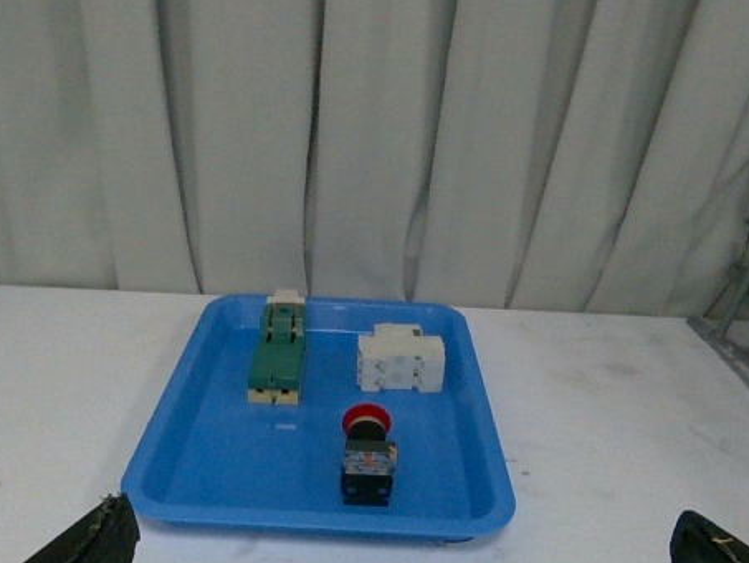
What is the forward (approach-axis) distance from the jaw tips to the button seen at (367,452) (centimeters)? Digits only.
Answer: 30.6
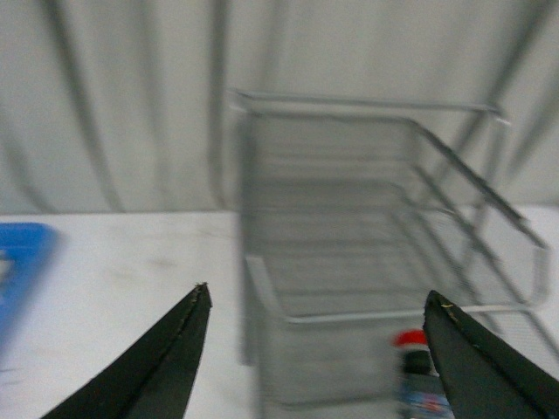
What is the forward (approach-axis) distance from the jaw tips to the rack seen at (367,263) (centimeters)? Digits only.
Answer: 32.7
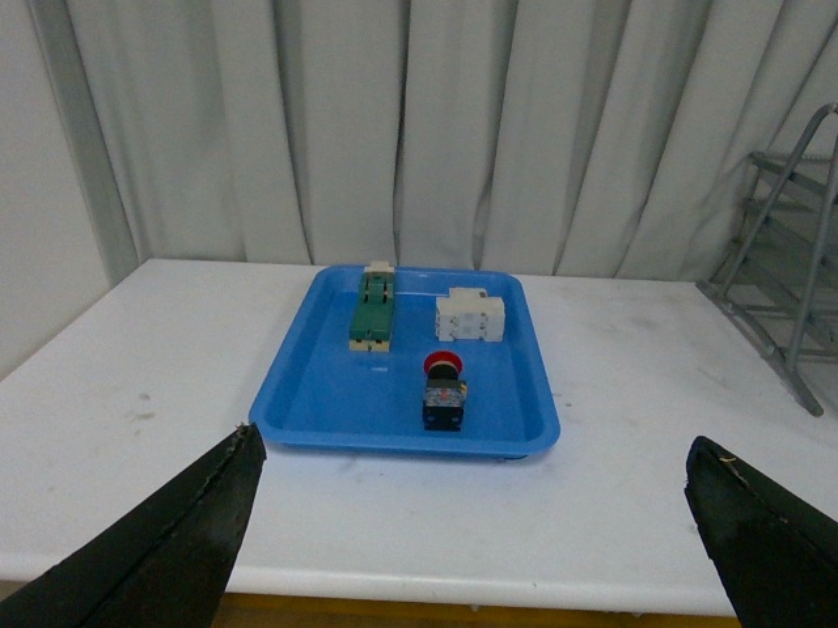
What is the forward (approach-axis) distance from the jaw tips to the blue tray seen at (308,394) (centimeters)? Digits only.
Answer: 33.7
